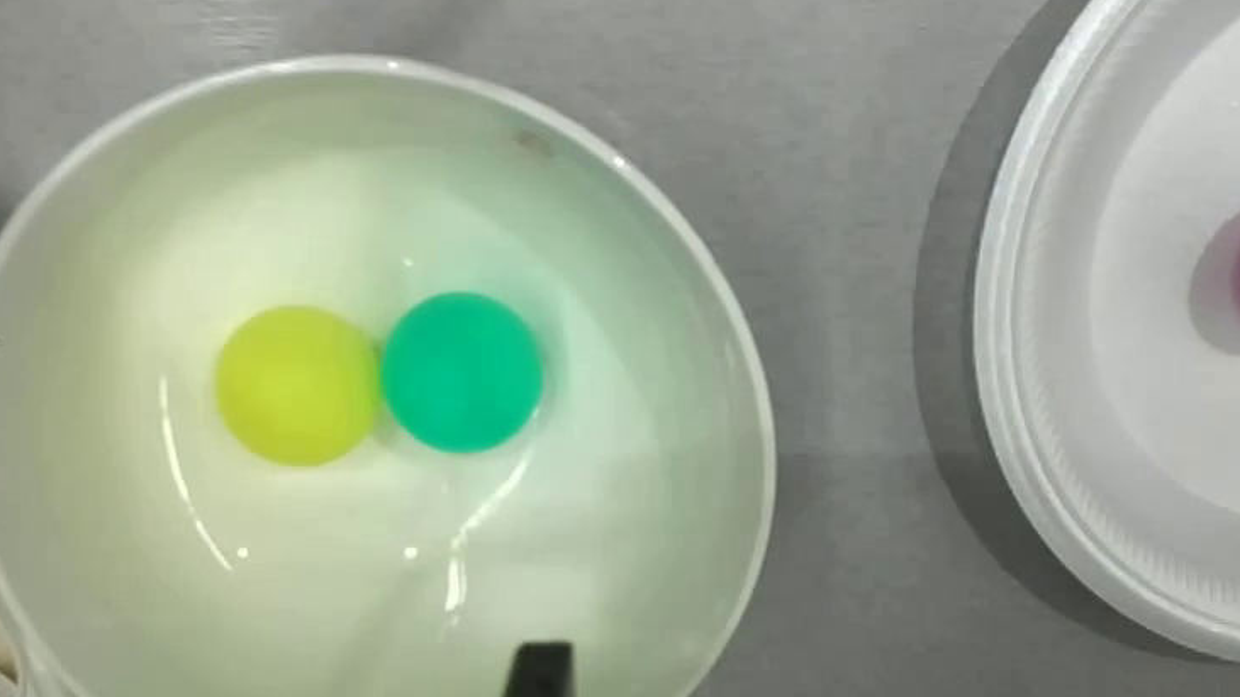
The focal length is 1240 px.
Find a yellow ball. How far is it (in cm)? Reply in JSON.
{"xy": [299, 362], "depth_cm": 30.3}
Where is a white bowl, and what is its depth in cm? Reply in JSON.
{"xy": [277, 611], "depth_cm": 33.4}
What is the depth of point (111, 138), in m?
0.262
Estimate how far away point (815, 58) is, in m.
0.312
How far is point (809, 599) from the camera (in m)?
0.364
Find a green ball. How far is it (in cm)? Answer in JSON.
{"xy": [458, 356], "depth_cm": 29.5}
